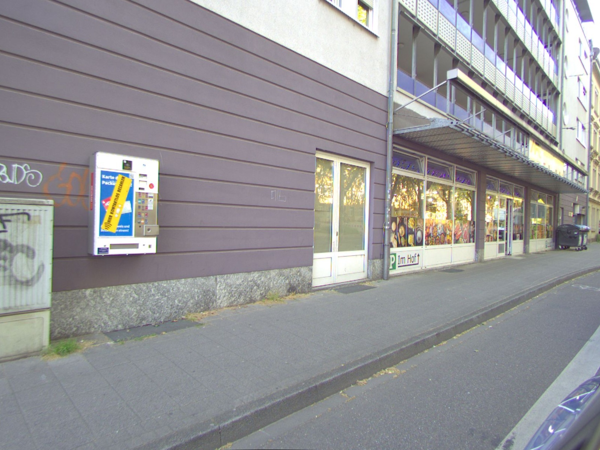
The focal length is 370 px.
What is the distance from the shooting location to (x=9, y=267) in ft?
9.97

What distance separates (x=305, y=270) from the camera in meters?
6.44

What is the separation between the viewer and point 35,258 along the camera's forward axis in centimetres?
321

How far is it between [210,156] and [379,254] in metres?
4.63

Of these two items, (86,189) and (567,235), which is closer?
(86,189)

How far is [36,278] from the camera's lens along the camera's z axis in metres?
3.20

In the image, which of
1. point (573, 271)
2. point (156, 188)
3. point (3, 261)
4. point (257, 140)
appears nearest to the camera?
point (3, 261)

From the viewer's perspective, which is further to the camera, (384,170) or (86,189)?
(384,170)

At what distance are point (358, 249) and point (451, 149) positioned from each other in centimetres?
478

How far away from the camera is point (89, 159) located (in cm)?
380

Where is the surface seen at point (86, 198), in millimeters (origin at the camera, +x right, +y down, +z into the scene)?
(-2277, -273, 3800)

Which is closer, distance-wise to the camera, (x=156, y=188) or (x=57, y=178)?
(x=57, y=178)

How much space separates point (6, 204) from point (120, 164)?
1.10 meters

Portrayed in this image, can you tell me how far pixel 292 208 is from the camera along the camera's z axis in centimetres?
617

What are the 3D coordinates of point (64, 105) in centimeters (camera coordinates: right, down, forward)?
(-241, -118, 362)

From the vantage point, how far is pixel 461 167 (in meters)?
12.3

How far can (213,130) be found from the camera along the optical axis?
16.3 feet

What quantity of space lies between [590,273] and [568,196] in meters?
14.2

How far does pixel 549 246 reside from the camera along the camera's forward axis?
21190 mm

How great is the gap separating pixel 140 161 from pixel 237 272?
2.09m

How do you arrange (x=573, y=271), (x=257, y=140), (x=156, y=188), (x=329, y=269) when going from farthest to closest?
1. (x=573, y=271)
2. (x=329, y=269)
3. (x=257, y=140)
4. (x=156, y=188)

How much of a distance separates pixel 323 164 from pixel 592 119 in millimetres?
33717

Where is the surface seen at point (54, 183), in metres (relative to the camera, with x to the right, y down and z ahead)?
(-2.46, -0.40, 3.55)
